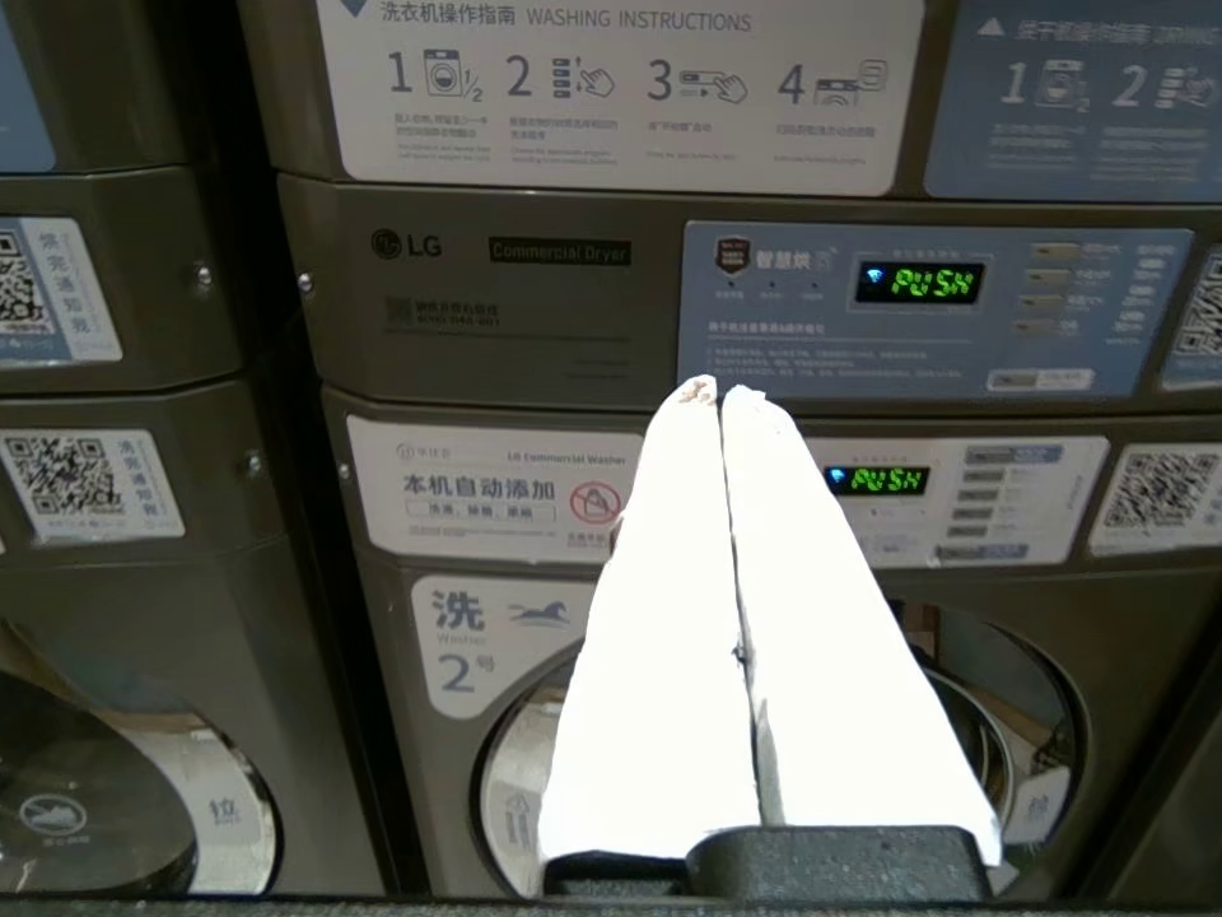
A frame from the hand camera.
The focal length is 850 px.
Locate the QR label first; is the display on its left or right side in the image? right
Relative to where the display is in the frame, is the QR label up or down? down
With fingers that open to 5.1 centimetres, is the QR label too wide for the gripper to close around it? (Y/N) Y
